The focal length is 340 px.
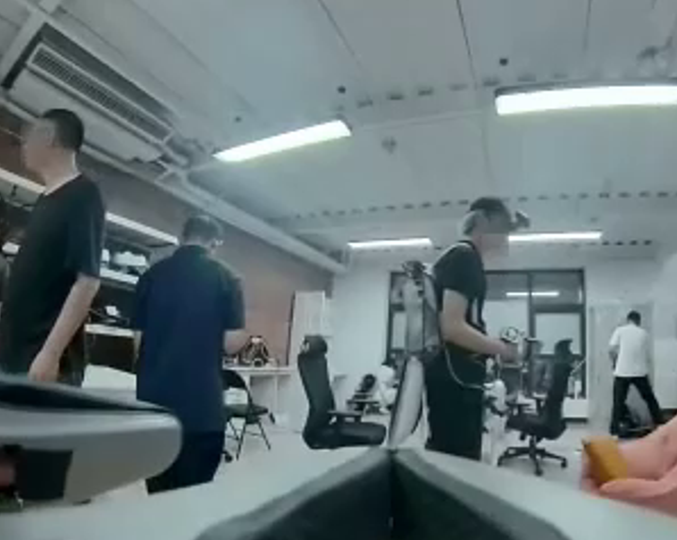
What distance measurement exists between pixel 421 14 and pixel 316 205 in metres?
2.879

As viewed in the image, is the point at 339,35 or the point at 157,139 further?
the point at 157,139

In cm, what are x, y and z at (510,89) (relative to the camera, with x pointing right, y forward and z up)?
(92.8, 163.8, 103.1)

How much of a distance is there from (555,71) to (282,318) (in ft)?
14.348

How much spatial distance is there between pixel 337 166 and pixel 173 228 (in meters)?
1.845

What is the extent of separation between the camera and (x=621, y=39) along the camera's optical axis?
1.333 metres

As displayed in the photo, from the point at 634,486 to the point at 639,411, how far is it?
4.090 metres

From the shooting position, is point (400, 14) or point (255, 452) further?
point (255, 452)

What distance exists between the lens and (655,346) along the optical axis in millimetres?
3561

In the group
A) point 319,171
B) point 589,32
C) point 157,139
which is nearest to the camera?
point 589,32

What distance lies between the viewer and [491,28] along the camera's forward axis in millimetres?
1544

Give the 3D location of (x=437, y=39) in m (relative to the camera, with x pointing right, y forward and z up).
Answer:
(0.527, 1.711, 1.343)

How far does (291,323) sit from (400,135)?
3.322 meters

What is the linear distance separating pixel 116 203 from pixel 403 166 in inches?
108.03

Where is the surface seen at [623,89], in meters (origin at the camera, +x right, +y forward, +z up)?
(1.490, 1.333, 1.006)

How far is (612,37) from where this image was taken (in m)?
1.345

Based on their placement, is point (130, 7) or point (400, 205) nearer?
point (130, 7)

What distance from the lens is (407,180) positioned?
3439 millimetres

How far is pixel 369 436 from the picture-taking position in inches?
85.67

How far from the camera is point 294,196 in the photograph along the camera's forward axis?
13.396 ft

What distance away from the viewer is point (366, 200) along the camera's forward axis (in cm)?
402.7

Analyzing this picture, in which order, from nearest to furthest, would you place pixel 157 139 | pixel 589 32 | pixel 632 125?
pixel 589 32
pixel 632 125
pixel 157 139

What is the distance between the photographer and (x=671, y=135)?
1872 millimetres
